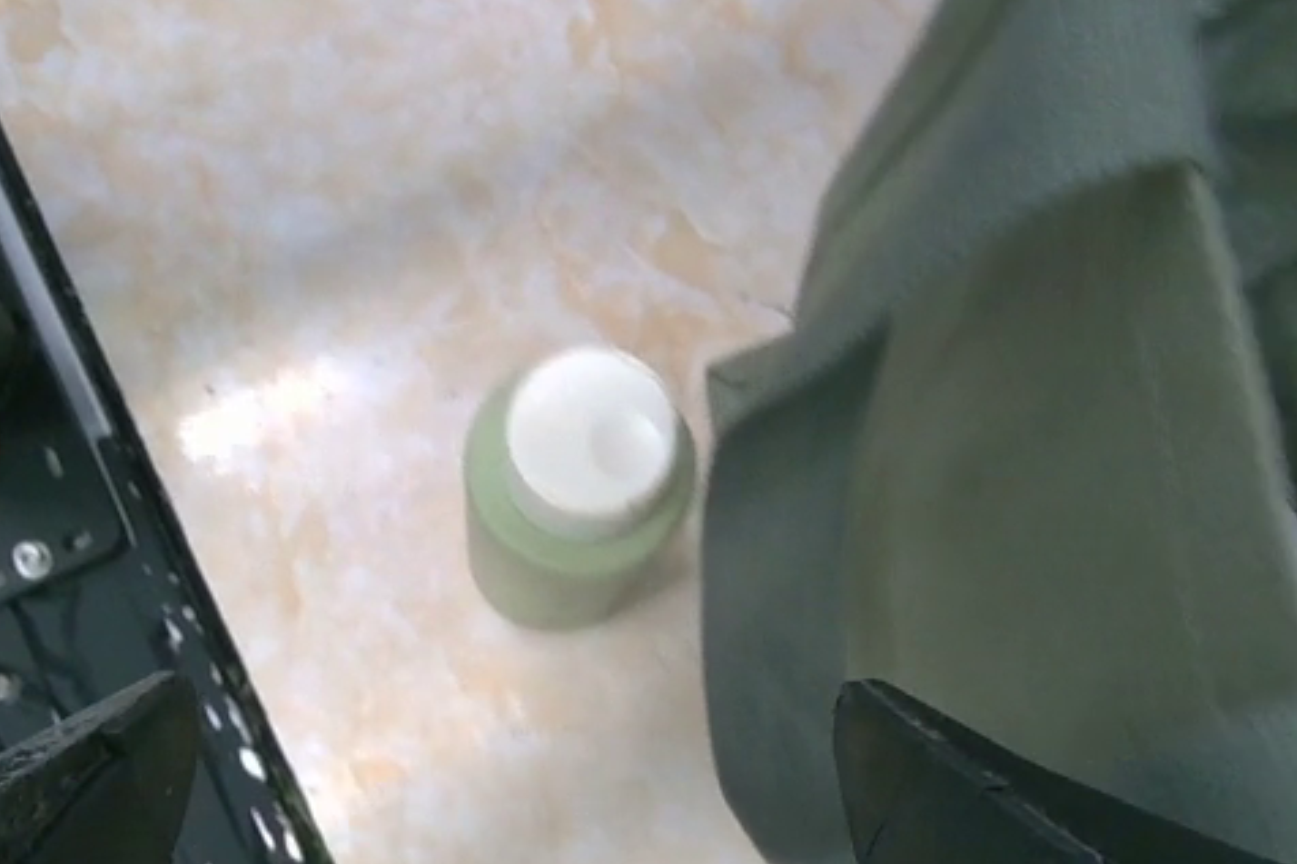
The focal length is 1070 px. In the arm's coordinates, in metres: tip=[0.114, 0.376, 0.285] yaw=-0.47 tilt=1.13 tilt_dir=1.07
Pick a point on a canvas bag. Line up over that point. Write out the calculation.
Canvas bag: at (1173, 181)
Where the gripper would land: (472, 781)
Offset right in the image: about 0.094 m
Offset up in the image: about 0.073 m
Image right, in the arm's axes = (cos(yaw), sin(yaw)) = (cos(-0.47), sin(-0.47)) = (0.892, -0.453)
Image up, in the arm's axes = (-sin(yaw), cos(yaw)) = (0.453, 0.892)
Move = offset right * image right + offset up * image up = 0.094 * (0.892, -0.453) + 0.073 * (0.453, 0.892) = (0.117, 0.023) m
New position = tip + move = (0.114, 0.376) + (0.117, 0.023) = (0.231, 0.399) m
Distance to move = sqrt(0.117^2 + 0.023^2) = 0.119 m
Lined up before moving (within 0.02 m)? 0.119 >= 0.02, so no
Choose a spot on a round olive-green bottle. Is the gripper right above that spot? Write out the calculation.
Round olive-green bottle: at (579, 467)
Where the gripper would land: (472, 781)
Offset right in the image: about 0.023 m
Offset up in the image: about 0.074 m
Image right, in the arm's axes = (cos(yaw), sin(yaw)) = (cos(-0.47), sin(-0.47)) = (0.892, -0.453)
Image up, in the arm's axes = (-sin(yaw), cos(yaw)) = (0.453, 0.892)
Move = offset right * image right + offset up * image up = 0.023 * (0.892, -0.453) + 0.074 * (0.453, 0.892) = (0.054, 0.056) m
New position = tip + move = (0.114, 0.376) + (0.054, 0.056) = (0.168, 0.432) m
Distance to move = sqrt(0.054^2 + 0.056^2) = 0.078 m
Lined up (within 0.02 m)? 0.078 >= 0.02, so no
